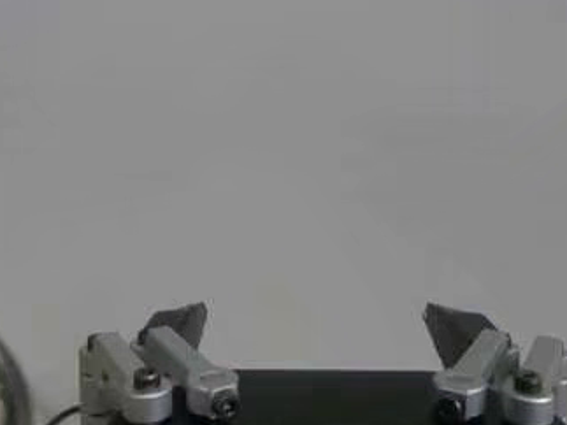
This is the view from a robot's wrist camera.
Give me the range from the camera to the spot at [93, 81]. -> 59.4 cm.
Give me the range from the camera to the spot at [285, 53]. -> 45.4 cm.
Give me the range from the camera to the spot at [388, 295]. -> 41.5 cm.
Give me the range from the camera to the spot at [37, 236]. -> 66.6 cm.
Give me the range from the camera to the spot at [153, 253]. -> 55.6 cm.
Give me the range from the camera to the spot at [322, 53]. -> 43.5 cm.
